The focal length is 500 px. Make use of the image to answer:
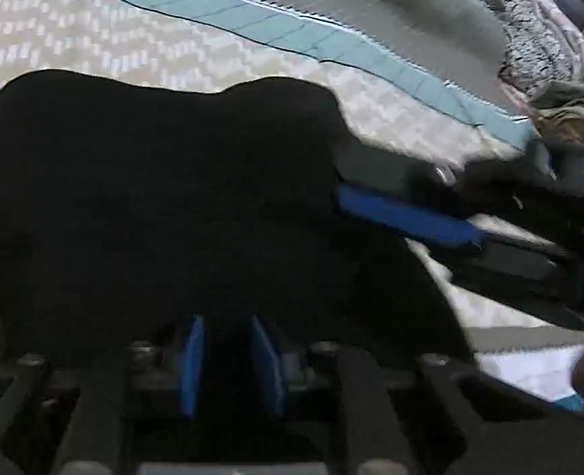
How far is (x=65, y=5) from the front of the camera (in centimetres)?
29.5

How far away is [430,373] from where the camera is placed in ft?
0.298

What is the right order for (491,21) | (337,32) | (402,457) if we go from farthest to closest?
(491,21), (337,32), (402,457)

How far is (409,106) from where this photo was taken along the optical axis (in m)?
0.477

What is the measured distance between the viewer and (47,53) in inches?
10.05

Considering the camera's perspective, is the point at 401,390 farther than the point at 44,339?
No

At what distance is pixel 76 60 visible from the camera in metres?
0.267

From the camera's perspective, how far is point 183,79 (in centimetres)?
31.8

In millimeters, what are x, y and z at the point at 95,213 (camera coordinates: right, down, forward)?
(-69, -8, 166)

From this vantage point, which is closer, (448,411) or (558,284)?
(448,411)

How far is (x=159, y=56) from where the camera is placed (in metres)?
0.319

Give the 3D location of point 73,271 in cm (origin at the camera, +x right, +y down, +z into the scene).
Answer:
(-7.0, 1.2, 15.0)

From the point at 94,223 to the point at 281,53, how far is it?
1.006 ft

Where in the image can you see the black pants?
(167, 203)

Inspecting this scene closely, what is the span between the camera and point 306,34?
46.7 cm

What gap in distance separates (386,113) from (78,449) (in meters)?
0.417

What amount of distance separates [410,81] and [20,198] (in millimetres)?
474

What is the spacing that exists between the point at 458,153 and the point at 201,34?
0.278m
